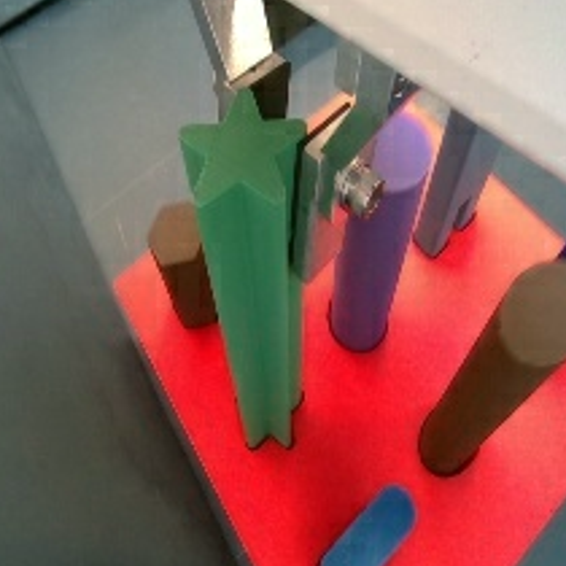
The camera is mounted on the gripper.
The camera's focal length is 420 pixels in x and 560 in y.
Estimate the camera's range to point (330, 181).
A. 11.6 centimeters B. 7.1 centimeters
A. 11.6 centimeters
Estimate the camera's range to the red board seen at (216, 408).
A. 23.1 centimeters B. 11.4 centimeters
A. 23.1 centimeters
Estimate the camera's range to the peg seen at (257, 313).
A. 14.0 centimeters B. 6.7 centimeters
A. 14.0 centimeters
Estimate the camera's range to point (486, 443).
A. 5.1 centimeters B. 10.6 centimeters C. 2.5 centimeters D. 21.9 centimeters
D. 21.9 centimeters
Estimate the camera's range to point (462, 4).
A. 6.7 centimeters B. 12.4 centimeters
A. 6.7 centimeters
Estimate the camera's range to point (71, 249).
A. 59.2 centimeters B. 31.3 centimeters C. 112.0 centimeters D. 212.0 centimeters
B. 31.3 centimeters
